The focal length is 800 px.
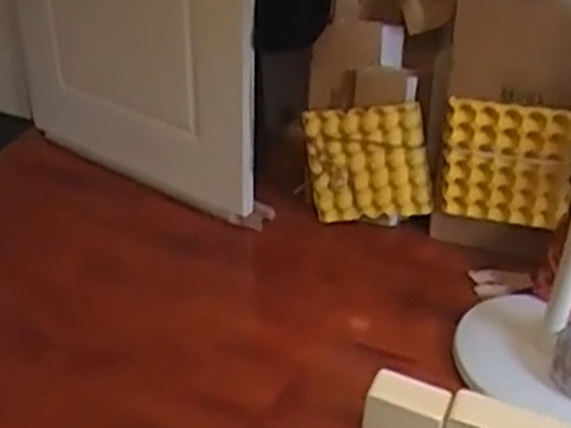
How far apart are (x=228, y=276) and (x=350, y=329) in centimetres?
34.3

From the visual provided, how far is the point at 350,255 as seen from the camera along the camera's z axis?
2103mm

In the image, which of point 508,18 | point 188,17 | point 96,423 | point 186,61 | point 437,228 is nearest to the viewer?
point 96,423

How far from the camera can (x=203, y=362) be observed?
5.267 ft

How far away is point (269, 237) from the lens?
2.082 meters

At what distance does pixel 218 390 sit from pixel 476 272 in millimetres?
730

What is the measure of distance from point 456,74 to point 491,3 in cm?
19.7

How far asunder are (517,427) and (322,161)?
1087 millimetres

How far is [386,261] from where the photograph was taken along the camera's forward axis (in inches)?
81.26

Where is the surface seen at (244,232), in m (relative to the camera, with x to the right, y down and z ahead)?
(-0.106, 0.048, 2.082)

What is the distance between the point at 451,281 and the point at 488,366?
0.369 m

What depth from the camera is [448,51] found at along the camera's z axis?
73.77 inches

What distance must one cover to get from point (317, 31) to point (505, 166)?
534 millimetres

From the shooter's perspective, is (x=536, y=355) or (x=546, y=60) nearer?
(x=536, y=355)

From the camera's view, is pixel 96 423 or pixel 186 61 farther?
pixel 186 61

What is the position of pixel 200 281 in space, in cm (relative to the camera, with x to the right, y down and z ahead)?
(-21.9, 17.5, 205.4)

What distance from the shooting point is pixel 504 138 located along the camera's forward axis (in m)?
1.806

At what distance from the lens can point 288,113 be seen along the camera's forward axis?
2.013m

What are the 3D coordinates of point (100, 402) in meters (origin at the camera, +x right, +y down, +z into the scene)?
(-0.364, 0.370, 1.564)

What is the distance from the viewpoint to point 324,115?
1973 mm

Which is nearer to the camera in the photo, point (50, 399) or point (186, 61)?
point (50, 399)

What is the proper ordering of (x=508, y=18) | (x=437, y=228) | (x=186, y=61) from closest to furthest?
(x=508, y=18) → (x=437, y=228) → (x=186, y=61)

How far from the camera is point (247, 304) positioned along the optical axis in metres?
2.070
